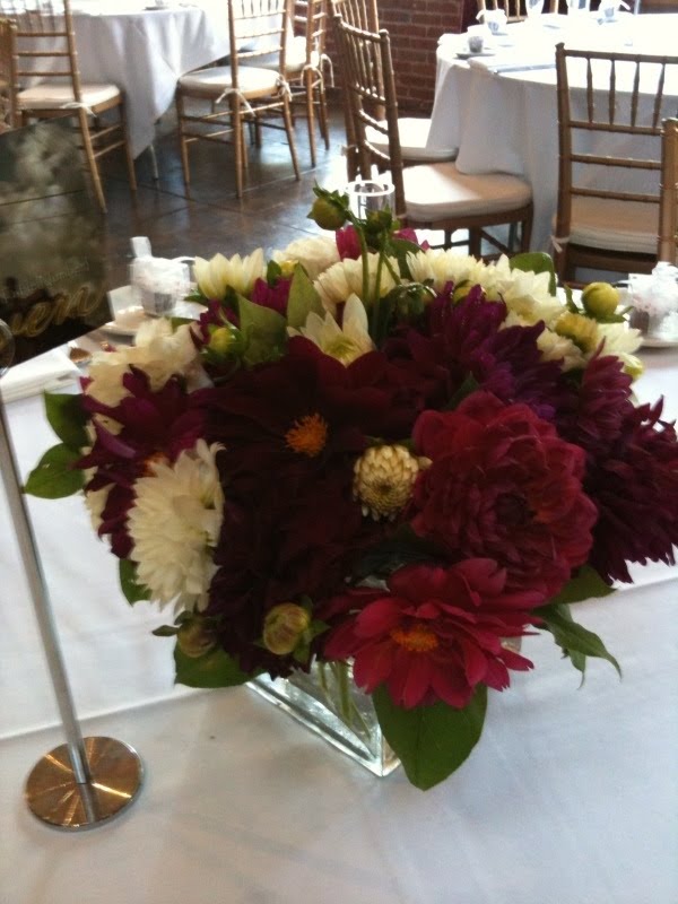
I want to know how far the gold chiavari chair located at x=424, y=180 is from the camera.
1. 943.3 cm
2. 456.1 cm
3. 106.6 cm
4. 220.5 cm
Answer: 2
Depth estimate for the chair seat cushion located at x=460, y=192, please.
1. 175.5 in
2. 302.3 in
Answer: 1
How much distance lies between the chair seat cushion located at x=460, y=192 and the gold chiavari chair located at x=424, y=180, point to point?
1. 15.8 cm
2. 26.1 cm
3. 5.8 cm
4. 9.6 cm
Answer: 1
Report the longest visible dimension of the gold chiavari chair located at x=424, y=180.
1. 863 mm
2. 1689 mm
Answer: 1
